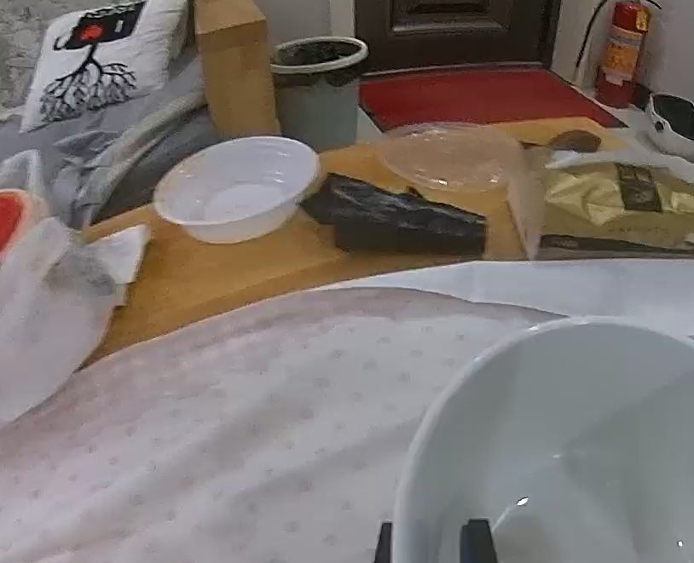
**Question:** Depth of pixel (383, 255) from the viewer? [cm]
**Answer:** about 39.2 cm

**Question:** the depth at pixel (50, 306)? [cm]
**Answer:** about 27.7 cm

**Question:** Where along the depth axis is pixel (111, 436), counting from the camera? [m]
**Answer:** about 0.293 m

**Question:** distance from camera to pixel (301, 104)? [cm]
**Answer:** about 125.2 cm

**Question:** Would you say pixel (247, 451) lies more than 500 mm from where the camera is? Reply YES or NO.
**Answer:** NO

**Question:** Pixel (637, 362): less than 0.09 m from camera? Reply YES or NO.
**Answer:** NO

